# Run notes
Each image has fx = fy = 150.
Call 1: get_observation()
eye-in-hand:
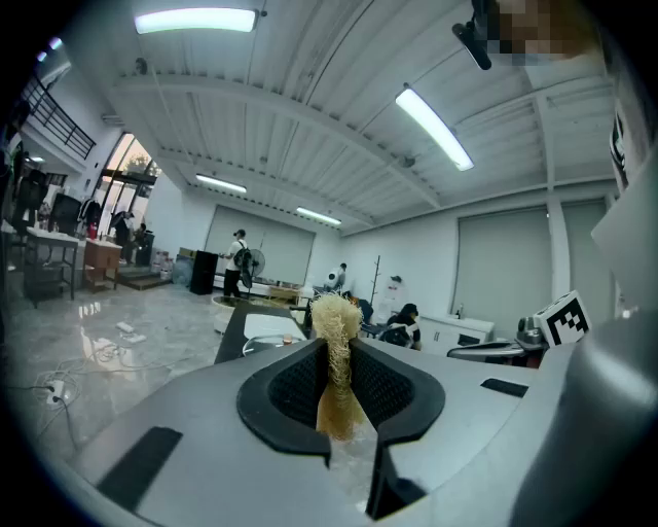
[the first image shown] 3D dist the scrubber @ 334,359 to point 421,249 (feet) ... 11
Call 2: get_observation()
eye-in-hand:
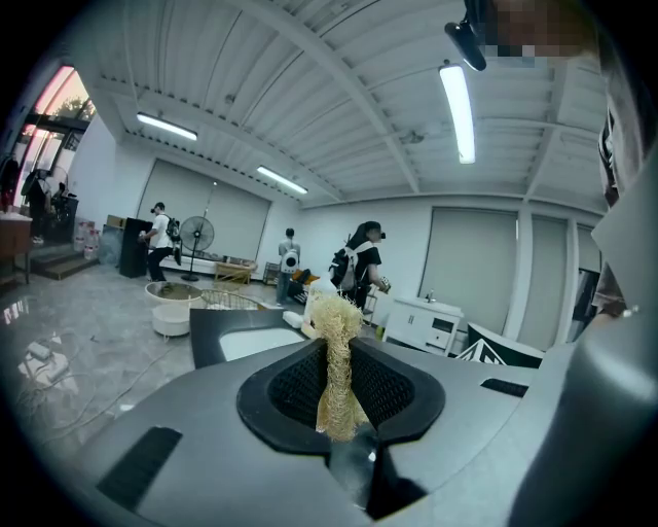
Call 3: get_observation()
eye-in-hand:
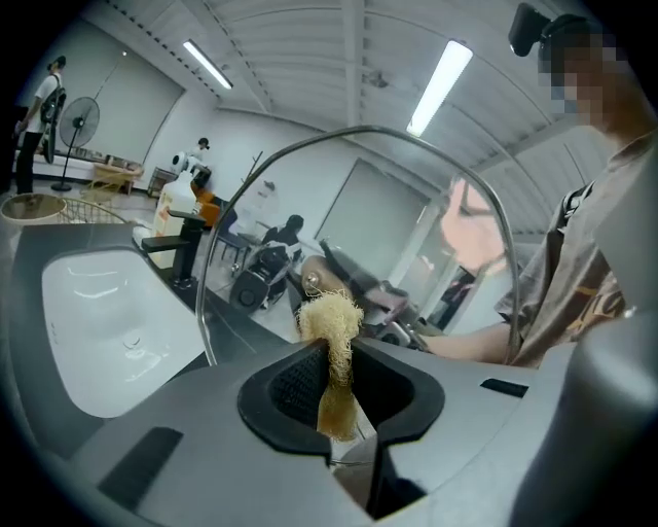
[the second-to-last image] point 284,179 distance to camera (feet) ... 10
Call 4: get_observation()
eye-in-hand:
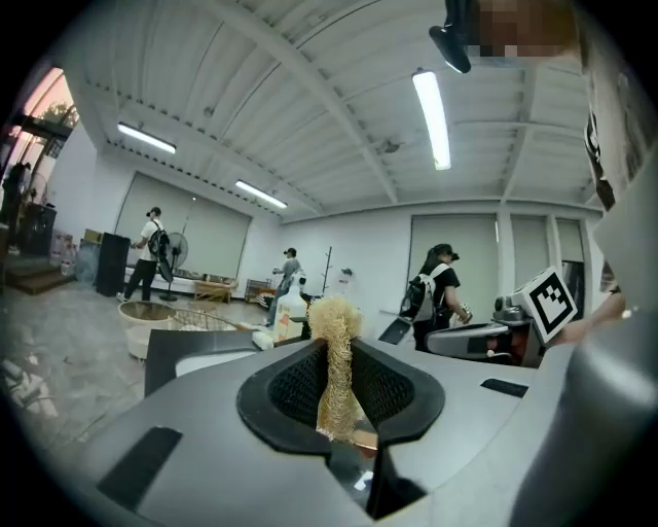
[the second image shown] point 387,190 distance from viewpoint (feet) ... 10
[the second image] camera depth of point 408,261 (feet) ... 9
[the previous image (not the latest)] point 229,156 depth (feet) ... 9
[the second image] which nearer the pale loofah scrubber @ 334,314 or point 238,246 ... pale loofah scrubber @ 334,314
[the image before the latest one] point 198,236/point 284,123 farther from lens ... point 284,123
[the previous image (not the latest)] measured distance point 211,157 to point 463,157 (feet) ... 16
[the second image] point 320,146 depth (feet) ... 7
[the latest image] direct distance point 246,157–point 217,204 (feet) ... 7
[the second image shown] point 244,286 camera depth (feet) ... 11
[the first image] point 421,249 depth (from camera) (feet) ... 10
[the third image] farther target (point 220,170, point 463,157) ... point 220,170
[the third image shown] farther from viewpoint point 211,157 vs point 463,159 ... point 211,157
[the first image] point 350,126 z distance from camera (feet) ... 5
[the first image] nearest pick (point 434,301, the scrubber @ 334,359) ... scrubber @ 334,359
